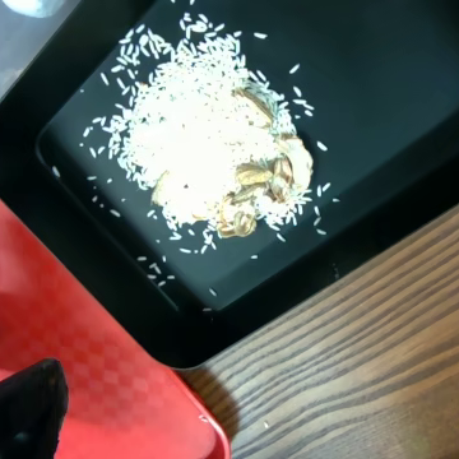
Prompt: If the wrist turned the camera toward the black tray at [441, 82], would it be turning right or left?
Response: right

Prompt: Sliding the red tray at [138, 416] straight sideways out of the frame, which way is the shorter trip, left or right?
Response: left

Prompt: Suppose the black tray at [441, 82] gets bumped rightward in the photo. Does that move it toward the centre?
Response: no

